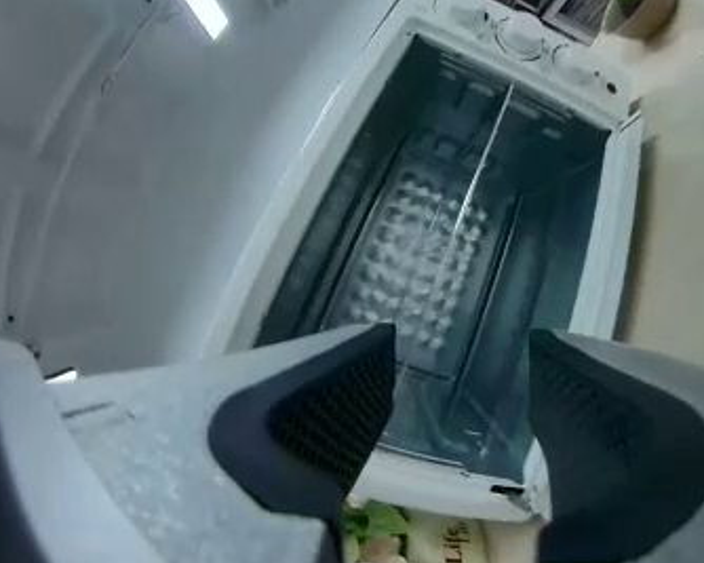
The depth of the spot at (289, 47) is 308 centimeters.
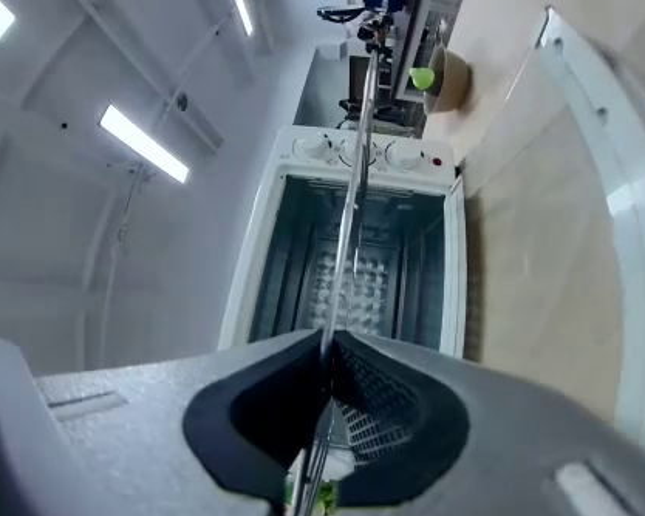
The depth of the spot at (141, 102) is 213 centimeters.
